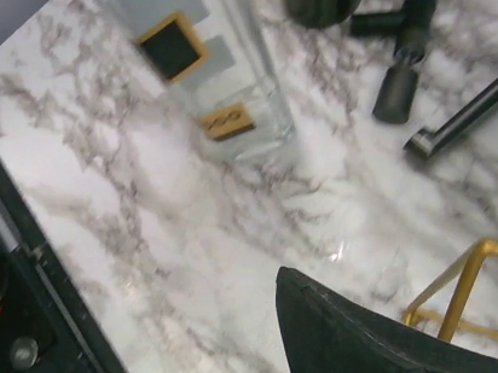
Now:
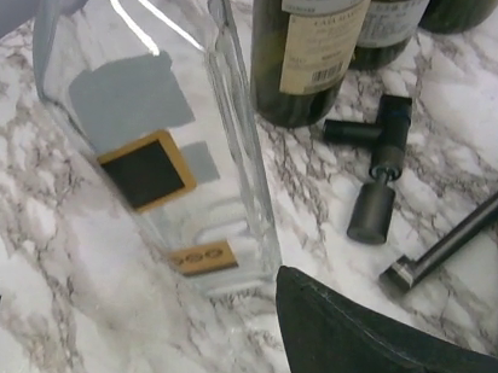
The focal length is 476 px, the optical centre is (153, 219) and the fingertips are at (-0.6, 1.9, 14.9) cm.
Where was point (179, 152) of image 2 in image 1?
[193, 30]
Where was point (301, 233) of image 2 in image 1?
[332, 122]
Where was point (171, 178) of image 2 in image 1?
[190, 51]
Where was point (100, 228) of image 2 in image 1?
[156, 139]
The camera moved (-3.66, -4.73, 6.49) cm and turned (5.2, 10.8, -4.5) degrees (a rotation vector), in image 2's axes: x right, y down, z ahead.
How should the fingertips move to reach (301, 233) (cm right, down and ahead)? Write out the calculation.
Match in image 1: (332, 122)
Lens distortion: small
Corrected for the turn = (332, 122) rotated by (-5.2, -10.8, 4.5) degrees = (239, 180)
Parallax in x = 239 - 301 = -62 px
Pixels from centre = 239 - 153 = 86 px
Depth = (focal length · move right - pixels from centre · move ahead) / parallax = (476 · (-3.66) - 86 · 6.49) / (-62) = (-1742.16 - 558.14) / (-62) = -2300.3 / (-62) = 37.1 cm
Right of the camera = (x - centre x) · depth / focal length = (301 - 153) · 37.1 / 476 = 11.5 cm
Down from the camera = (y - centre y) · depth / focal length = (233 - 219) · 37.1 / 476 = 1.1 cm
From the fingertips = (right, down, depth) - fingertips = (11.5, 1.1, 37.1) - (-0.6, 1.9, 14.9) = (12.1, -0.8, 22.2) cm
Between the fingers? no
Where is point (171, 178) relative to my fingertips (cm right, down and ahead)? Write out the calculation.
Match in image 1: (190, 51)
Lens distortion: small
Corrected for the turn = (190, 51) rotated by (-5.2, -10.8, 4.5) degrees = (111, 98)
Parallax in y = 98 - 178 = -80 px
Pixels from centre = 98 - 219 = -121 px
Depth = (focal length · move down - pixels from centre · move ahead) / parallax = (476 · (-4.73) - (-121) · 6.49) / (-80) = (-2251.48 - (-785.29)) / (-80) = -1466.19 / (-80) = 18.3 cm
Right of the camera = (x - centre x) · depth / focal length = (171 - 153) · 18.3 / 476 = 0.7 cm
Down from the camera = (y - centre y) · depth / focal length = (178 - 219) · 18.3 / 476 = -1.6 cm
From the fingertips = (right, down, depth) - fingertips = (0.7, -1.6, 18.3) - (-0.6, 1.9, 14.9) = (1.3, -3.5, 3.4) cm
Between the fingers? no
